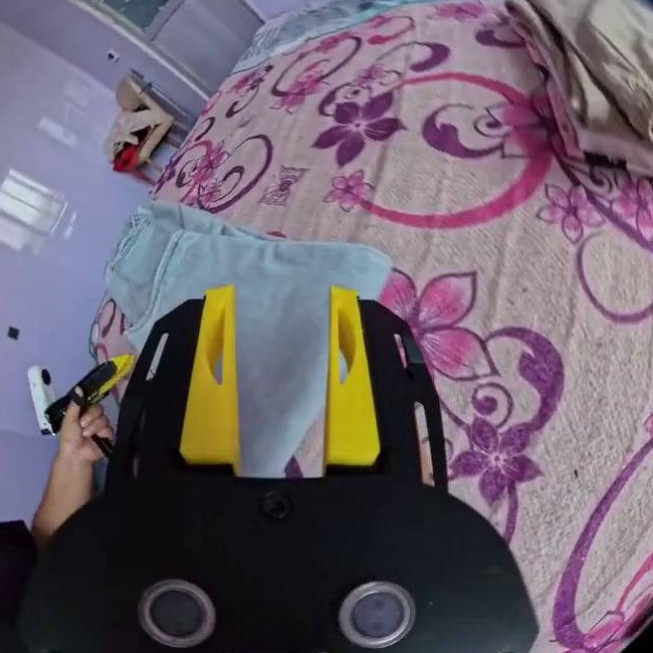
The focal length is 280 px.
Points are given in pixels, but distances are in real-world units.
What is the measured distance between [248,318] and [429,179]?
243 mm

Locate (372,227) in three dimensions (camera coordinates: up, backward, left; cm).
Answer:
(9.7, -26.9, -4.8)

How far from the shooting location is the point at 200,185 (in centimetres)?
50.5

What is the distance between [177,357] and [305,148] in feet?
1.284

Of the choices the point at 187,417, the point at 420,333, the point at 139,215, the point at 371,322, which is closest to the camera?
the point at 187,417

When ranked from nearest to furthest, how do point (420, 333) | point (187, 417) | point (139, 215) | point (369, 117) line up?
point (187, 417)
point (420, 333)
point (369, 117)
point (139, 215)

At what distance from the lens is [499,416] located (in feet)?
0.587

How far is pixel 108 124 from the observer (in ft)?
4.551

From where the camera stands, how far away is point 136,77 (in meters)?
1.107

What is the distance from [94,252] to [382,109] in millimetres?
2335

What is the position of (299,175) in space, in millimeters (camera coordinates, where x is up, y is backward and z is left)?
(208, -354, 34)

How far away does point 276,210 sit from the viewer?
35.2 cm

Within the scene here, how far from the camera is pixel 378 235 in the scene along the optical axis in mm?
263

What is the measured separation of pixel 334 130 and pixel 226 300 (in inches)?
13.95

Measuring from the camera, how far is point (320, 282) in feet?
0.909

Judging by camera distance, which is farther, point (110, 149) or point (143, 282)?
point (110, 149)

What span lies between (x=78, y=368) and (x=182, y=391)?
2593 mm

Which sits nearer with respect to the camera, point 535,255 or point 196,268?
point 535,255

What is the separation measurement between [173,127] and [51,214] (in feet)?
3.803

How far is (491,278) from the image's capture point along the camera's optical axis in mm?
203

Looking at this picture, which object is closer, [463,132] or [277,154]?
[463,132]

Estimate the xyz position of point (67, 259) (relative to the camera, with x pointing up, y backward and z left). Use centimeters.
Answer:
(45.6, -149.1, 194.2)

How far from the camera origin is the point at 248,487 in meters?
0.051
